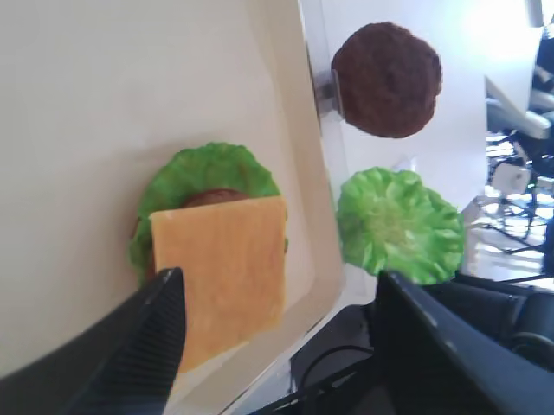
Question: how far is the point at 411,156 from the point at 145,52 in real life
Reply in plain English.
Answer: Between the point at 145,52 and the point at 411,156, the distance is 0.348 meters.

Question: Seen from the camera, which is farther off, the point at 316,226 or the point at 511,379? Reply in plain English.
Answer: For the point at 316,226 versus the point at 511,379, the deeper object is the point at 316,226.

Question: Of the point at 240,178 and the point at 411,156, which one is farther from the camera? Reply in plain English.
Answer: Measured from the camera, the farther of the point at 411,156 and the point at 240,178 is the point at 411,156.

Question: Distance from camera to the point at 454,257: does it exceed 0.23 meters?
Answer: Yes.

Question: So which is further, the point at 145,52 or the point at 329,163? Reply in plain English.
Answer: Between the point at 145,52 and the point at 329,163, the object deeper in the scene is the point at 329,163.

Question: If you stretched a string from the point at 240,178 straight to the point at 329,163, how long would it be? Reply in plain English.
Answer: Going straight from the point at 240,178 to the point at 329,163 covers 0.093 meters.

